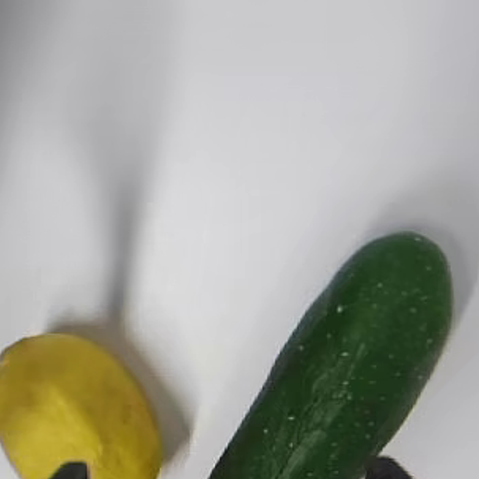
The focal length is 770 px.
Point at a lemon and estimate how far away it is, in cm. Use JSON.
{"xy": [71, 419], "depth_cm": 24.1}
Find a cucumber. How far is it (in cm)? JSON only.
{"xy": [310, 445], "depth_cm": 23.1}
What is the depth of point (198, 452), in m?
0.283
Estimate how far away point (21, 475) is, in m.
0.251
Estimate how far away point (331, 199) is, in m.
0.251
